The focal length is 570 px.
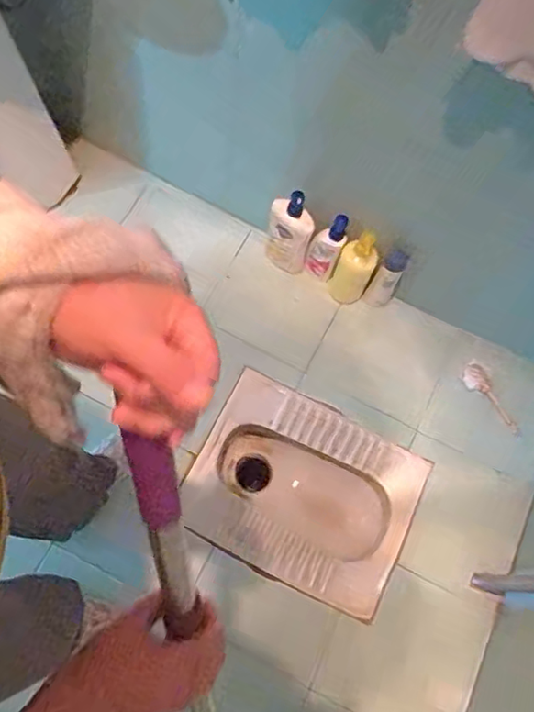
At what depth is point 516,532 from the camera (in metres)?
1.212

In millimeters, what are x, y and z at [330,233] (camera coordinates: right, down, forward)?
(145, -278, 1293)

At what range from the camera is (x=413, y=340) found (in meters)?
1.385

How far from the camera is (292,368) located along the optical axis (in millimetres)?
1377

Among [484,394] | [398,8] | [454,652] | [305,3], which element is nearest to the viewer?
[398,8]

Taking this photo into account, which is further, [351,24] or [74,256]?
[351,24]

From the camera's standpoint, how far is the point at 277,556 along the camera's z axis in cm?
120.7

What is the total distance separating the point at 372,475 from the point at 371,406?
161mm

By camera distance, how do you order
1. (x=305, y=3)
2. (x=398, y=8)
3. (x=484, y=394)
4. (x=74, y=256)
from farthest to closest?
(x=484, y=394)
(x=305, y=3)
(x=398, y=8)
(x=74, y=256)

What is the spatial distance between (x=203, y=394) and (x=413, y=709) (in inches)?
45.01

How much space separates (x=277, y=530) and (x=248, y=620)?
20.8 centimetres

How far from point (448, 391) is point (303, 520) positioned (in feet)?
1.503

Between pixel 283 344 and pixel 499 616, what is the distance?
0.745 meters

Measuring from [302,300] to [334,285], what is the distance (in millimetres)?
87

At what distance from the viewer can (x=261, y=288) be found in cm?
142.2

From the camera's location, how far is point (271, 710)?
109.7cm

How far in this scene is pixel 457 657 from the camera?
1159mm

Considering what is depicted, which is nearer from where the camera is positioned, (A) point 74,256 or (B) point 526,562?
(A) point 74,256

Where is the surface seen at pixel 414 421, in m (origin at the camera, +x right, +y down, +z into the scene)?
(0.344, 0.153, 1.331)

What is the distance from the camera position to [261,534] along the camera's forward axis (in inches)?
48.33

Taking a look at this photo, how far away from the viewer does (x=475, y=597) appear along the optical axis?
3.909 ft

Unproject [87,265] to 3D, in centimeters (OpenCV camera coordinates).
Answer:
(-9.0, -4.5, 28.7)

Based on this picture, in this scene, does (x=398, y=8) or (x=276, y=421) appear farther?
(x=276, y=421)
